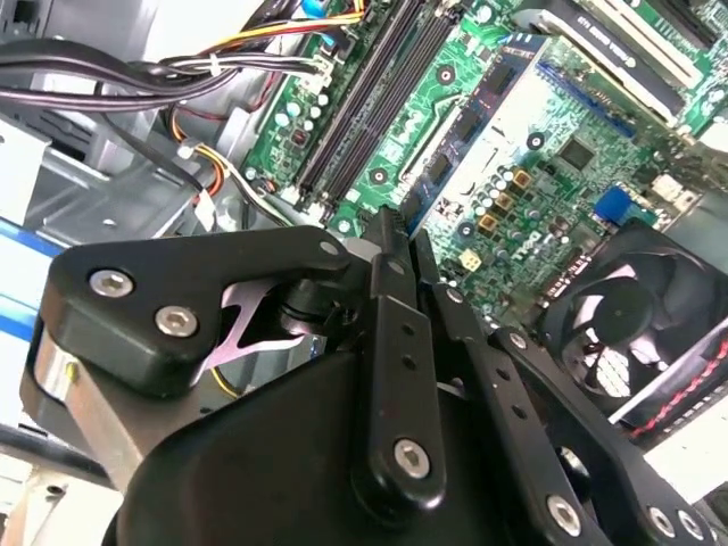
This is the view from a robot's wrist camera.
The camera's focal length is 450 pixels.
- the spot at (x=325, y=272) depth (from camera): 11.3 centimeters.
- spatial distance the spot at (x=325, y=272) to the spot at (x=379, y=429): 5.3 centimeters.
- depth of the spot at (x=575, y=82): 25.6 centimeters.
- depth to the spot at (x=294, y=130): 28.4 centimeters.
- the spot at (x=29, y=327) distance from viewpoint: 17.0 centimeters.
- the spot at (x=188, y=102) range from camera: 29.1 centimeters.
